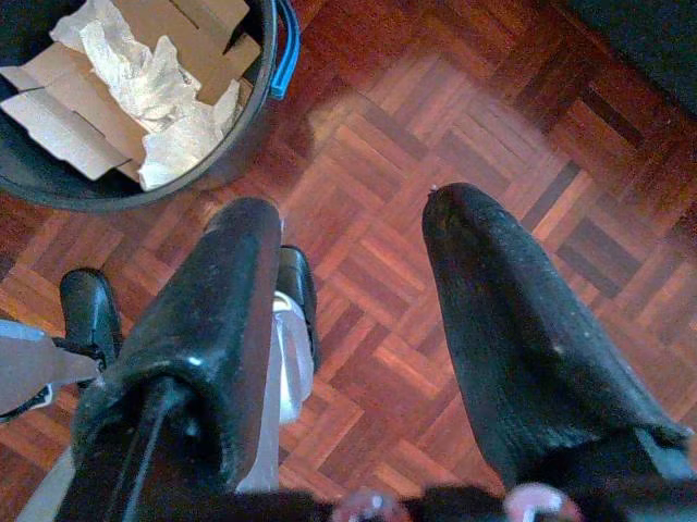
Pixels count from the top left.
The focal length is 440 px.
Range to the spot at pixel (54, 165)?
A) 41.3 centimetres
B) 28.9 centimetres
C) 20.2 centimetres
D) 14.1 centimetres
A
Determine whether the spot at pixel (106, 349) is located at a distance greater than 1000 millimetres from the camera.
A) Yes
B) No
B
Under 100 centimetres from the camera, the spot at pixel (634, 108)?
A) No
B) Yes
B
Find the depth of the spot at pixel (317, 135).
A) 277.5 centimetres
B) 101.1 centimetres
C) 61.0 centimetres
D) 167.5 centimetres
C
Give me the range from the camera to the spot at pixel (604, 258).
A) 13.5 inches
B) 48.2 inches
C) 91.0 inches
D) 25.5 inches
D
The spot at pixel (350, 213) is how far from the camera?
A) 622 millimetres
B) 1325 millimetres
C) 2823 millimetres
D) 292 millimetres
A
